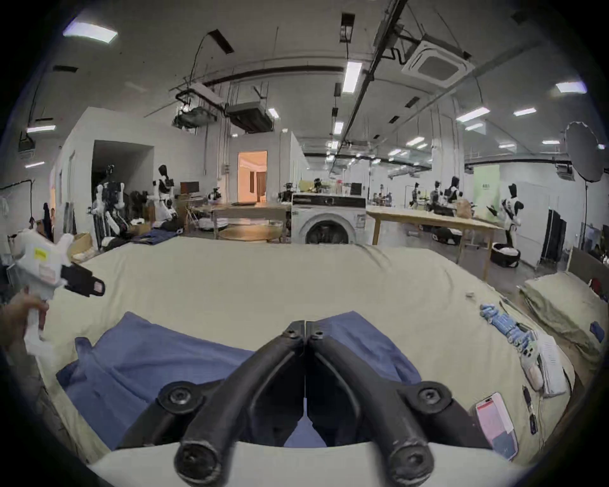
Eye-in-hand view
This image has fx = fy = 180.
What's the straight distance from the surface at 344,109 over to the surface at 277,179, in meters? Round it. approximately 5.0 m
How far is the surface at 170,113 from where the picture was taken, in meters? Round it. approximately 3.6 m
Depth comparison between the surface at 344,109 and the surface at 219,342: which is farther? the surface at 344,109
